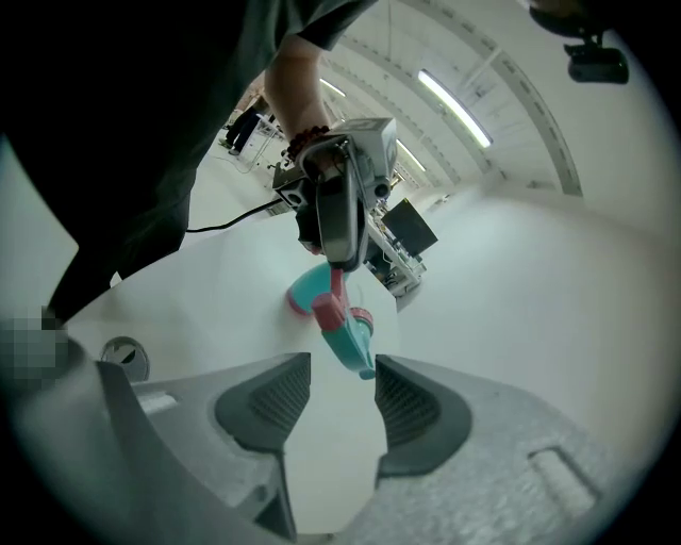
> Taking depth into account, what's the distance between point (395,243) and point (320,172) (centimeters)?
About 163.3 centimeters, straight-line.
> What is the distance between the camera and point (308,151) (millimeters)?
It's 146 millimeters away.
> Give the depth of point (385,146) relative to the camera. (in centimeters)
That's 15.1 centimeters.
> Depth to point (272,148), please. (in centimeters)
It's 294.2 centimeters away.
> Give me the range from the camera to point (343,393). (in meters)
About 0.271 meters from the camera.
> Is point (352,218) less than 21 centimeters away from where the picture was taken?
yes
